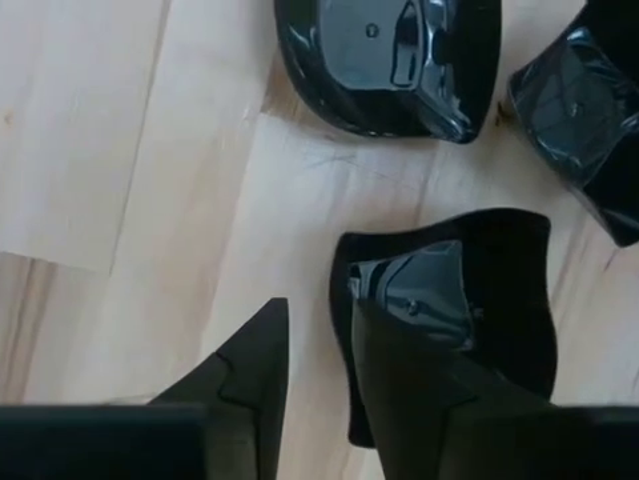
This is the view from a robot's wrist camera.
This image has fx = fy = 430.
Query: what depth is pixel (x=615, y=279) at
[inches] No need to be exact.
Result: 9 inches
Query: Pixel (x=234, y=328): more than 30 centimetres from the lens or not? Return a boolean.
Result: false
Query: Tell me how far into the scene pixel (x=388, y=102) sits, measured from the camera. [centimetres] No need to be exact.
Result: 18 centimetres
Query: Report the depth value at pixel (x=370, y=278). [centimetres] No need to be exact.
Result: 19 centimetres
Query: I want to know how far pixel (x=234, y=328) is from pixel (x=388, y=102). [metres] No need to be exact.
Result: 0.11 metres
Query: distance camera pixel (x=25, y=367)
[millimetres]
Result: 171 millimetres
